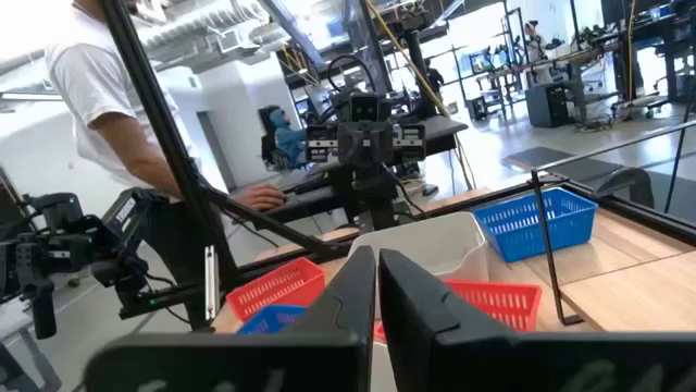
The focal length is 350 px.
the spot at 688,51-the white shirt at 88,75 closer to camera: the white shirt at 88,75
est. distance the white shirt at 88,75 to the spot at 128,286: 461 millimeters
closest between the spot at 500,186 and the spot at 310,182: the spot at 500,186
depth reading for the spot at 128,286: 797 millimeters
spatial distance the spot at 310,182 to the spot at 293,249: 422 millimeters
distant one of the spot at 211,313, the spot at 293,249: the spot at 293,249
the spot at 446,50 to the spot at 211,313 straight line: 4016 millimeters
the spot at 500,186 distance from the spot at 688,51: 3787 millimeters
